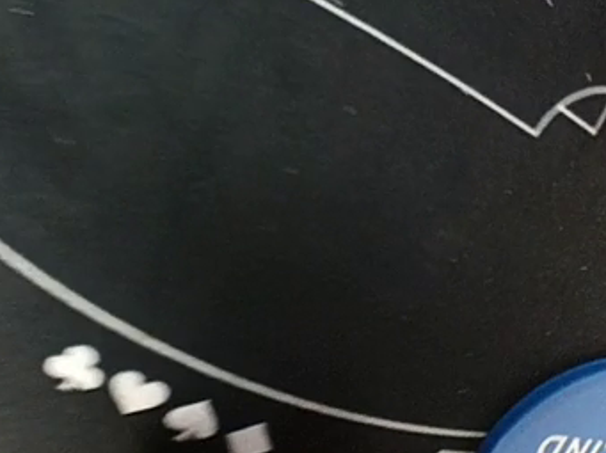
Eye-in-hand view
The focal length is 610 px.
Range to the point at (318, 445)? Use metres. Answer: 0.103 m
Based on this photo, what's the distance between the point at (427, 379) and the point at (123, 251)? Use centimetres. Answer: 5.4 cm
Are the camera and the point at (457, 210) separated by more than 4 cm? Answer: Yes
